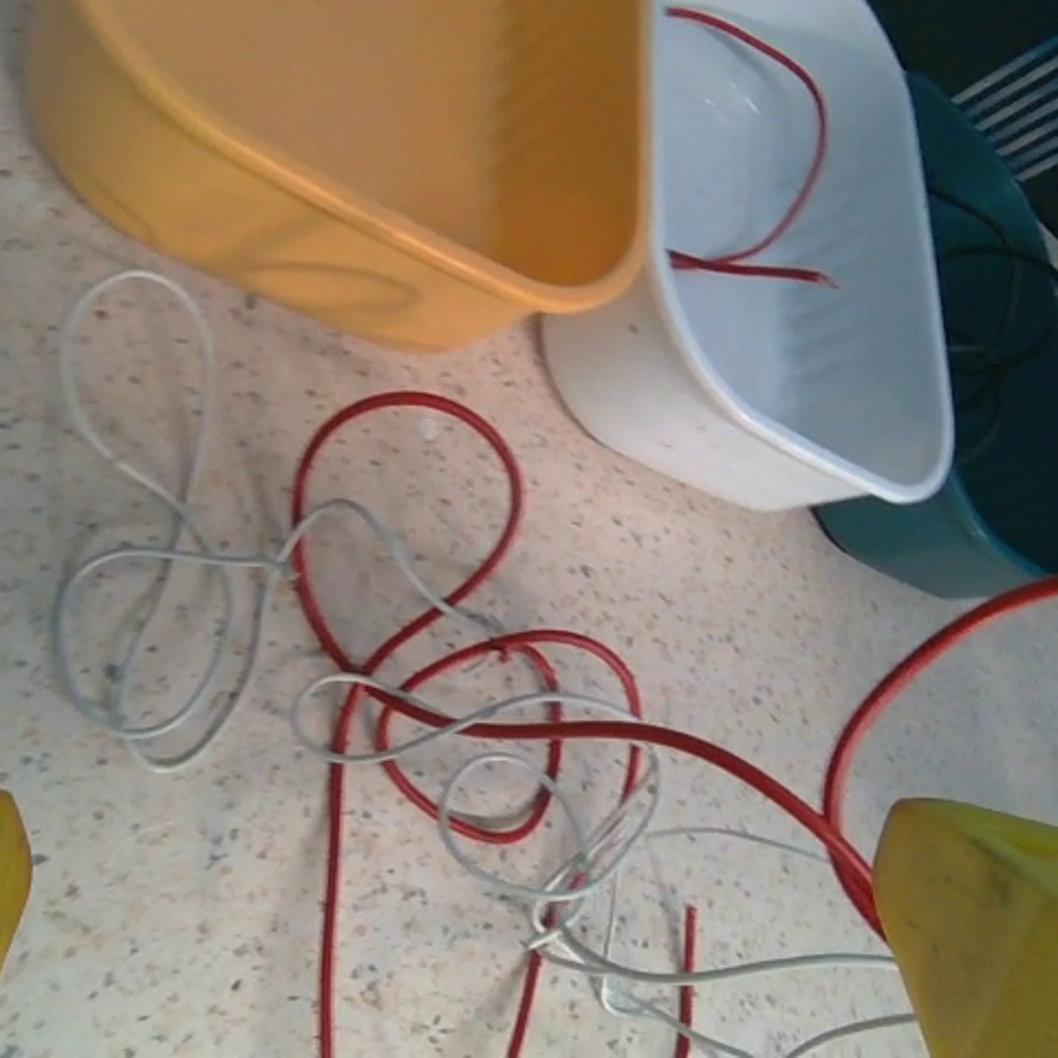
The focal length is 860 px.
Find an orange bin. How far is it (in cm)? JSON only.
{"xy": [415, 170], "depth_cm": 27.5}
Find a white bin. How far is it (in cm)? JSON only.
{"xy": [776, 395], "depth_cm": 36.8}
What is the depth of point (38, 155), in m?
0.206
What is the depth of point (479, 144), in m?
0.294
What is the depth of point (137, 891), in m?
0.181
